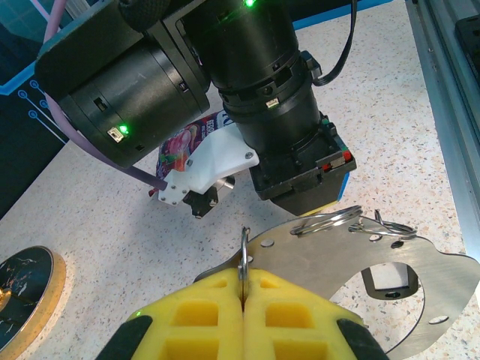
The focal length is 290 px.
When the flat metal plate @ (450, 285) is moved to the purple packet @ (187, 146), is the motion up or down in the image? up
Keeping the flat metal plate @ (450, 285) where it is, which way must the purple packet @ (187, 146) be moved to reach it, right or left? right
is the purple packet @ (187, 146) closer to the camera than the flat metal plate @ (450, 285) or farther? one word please farther
